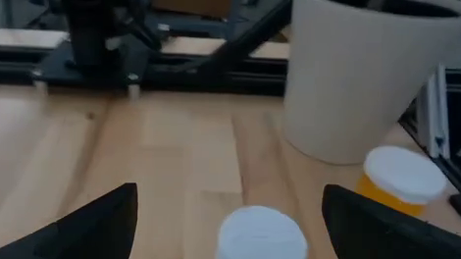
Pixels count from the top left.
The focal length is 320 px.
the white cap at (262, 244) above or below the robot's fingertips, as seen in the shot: below
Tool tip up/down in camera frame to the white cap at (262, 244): down
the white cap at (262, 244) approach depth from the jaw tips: 16 mm
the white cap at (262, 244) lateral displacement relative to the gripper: right 13 mm
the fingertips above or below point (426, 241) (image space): above
